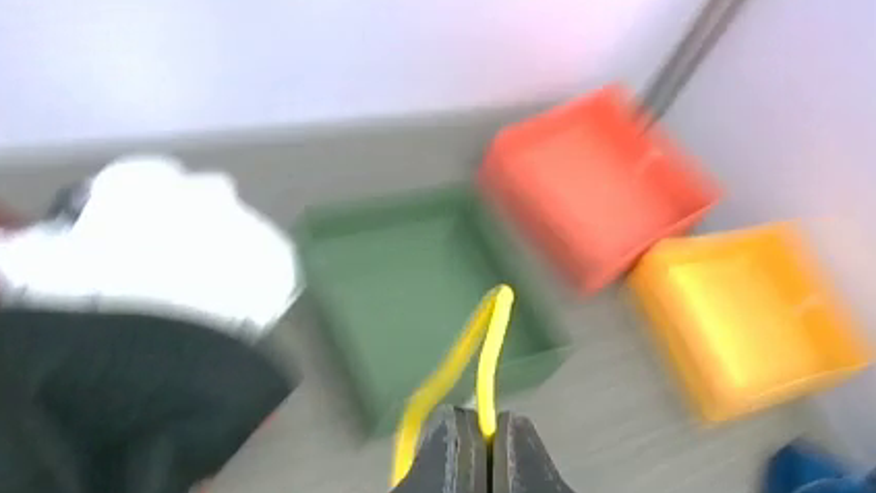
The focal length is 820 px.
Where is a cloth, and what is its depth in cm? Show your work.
Pixel: (152, 237)
Opposite edges: (38, 223), (296, 260)
Span in the image = sqrt((296 - 38)^2 + (260 - 223)^2) = 261 px
True span ≈ 19.7 cm
Distance = focal length * true span / span in the image = 820 * 19.7 / 261 = 61.9 cm
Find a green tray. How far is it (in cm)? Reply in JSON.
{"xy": [400, 268], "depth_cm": 75.8}
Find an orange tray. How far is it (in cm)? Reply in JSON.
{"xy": [582, 175], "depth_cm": 92.0}
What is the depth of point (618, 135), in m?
0.939
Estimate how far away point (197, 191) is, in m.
0.657
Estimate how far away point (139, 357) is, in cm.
55.4
